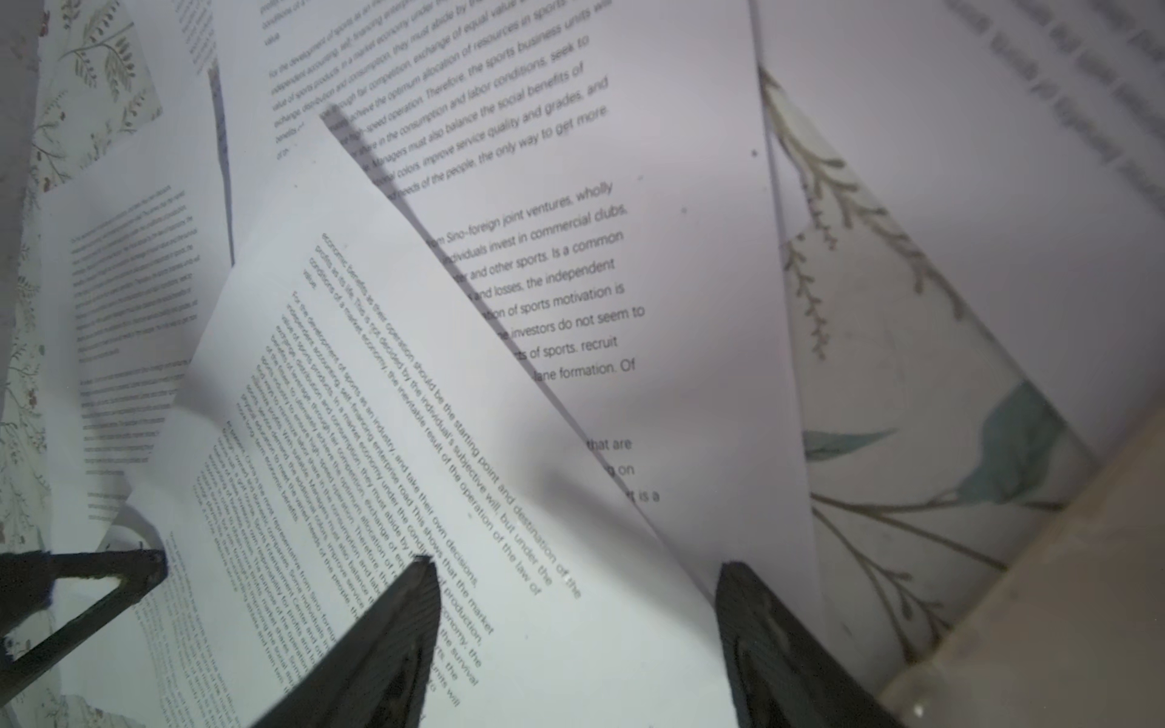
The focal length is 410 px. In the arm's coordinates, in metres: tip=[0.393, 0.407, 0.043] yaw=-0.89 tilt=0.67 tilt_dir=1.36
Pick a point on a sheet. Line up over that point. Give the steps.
Sheet: pixel (989, 110)
Going straight down, the gripper lands at: (600, 558)
Offset right in the picture ~ 0.080 m
Offset up in the picture ~ 0.092 m
Picture right, in the arm's axes = (cos(yaw), sin(yaw)) = (cos(-0.89), sin(-0.89)) = (0.629, -0.777)
Picture up, in the arm's axes = (-sin(yaw), cos(yaw)) = (0.777, 0.629)
Move = offset right * picture right + offset up * picture up = 0.080 * (0.629, -0.777) + 0.092 * (0.777, 0.629) = (0.122, -0.004) m
Goal = tip + move = (0.393, 0.407) + (0.122, -0.004) = (0.515, 0.403) m
Distance to move = sqrt(0.122**2 + (-0.004)**2) = 0.122 m
Lined up already (within 0.02 m)? 0.122 >= 0.02, so no
